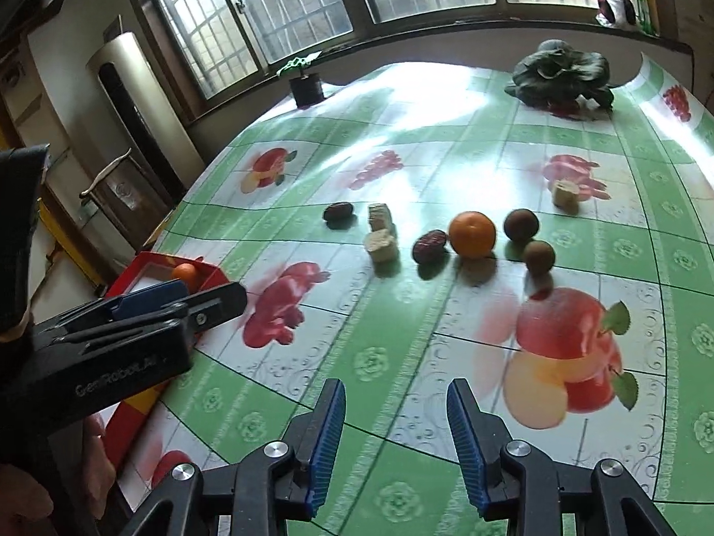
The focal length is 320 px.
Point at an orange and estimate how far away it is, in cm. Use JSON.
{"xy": [472, 235], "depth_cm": 19.8}
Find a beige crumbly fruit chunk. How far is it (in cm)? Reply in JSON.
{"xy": [381, 245], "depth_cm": 23.0}
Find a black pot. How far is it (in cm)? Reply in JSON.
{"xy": [306, 88], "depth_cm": 47.5}
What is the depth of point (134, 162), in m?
1.251
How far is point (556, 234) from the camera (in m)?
0.208
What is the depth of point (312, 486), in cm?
6.9
